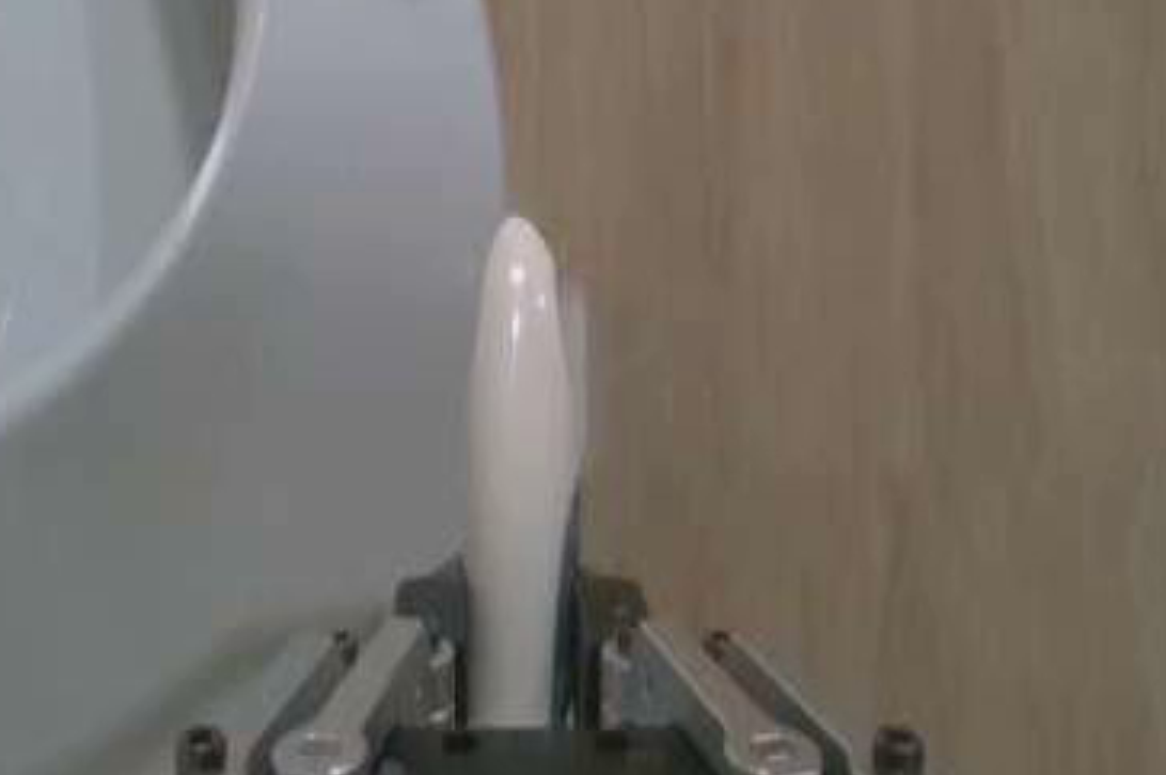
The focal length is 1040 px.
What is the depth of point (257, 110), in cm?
26.6
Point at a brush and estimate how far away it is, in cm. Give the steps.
Location: (523, 462)
Edge pixels: (470, 473), (579, 475)
Size in pixels = √((579 - 470)² + (475 - 473)²) = 109 px
Physical size ≈ 2.1 cm
Distance from the camera = focal length · physical size / size in pixels = 1040 · 2.1 / 109 = 20.0 cm
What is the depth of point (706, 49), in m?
0.688
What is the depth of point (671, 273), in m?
0.695
